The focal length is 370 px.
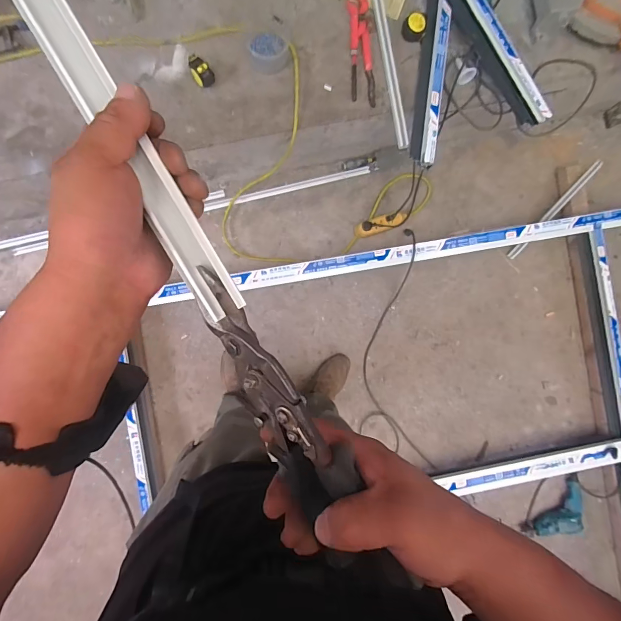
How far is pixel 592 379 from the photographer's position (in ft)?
3.870

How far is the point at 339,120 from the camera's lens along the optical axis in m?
0.967

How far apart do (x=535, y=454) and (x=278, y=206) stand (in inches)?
45.55

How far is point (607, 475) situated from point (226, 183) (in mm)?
1510

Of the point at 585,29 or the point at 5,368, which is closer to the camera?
the point at 5,368

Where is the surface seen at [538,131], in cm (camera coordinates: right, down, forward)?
(69.7, -55.1, 112.8)

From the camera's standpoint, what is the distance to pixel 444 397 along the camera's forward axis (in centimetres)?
127.6

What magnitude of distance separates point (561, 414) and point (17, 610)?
1858mm

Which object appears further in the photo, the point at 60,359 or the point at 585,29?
the point at 585,29

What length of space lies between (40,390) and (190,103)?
0.938m

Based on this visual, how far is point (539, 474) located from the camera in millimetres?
1161

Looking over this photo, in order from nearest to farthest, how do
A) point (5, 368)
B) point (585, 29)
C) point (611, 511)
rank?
point (5, 368) → point (585, 29) → point (611, 511)

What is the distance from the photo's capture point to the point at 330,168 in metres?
1.224

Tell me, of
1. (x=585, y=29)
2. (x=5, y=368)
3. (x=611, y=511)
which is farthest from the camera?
(x=611, y=511)

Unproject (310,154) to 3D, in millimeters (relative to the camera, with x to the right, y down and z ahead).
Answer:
(0, -483, 1116)

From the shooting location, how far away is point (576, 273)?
3.876 ft

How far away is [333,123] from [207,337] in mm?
762

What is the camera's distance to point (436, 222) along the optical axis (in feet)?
4.048

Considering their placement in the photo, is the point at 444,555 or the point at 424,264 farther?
the point at 424,264

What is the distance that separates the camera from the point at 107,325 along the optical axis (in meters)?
0.219

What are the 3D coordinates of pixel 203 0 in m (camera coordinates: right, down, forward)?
(-0.270, -0.784, 0.894)

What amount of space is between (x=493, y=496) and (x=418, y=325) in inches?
24.03

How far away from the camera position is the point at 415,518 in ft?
0.695
